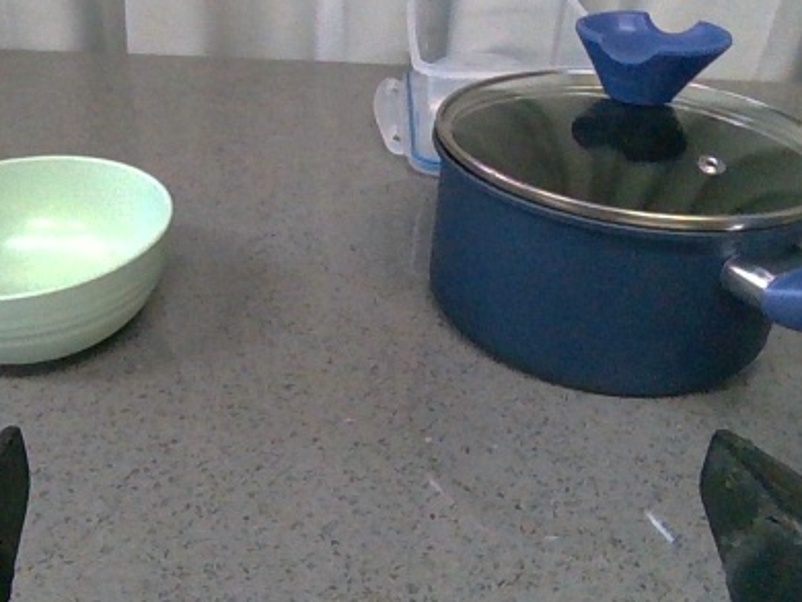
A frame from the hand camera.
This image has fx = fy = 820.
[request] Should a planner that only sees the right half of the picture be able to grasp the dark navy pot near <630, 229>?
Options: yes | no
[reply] yes
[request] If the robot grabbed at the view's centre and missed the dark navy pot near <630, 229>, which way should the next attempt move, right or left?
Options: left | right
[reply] right
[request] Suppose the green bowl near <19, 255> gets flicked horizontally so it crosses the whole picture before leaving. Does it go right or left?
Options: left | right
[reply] right
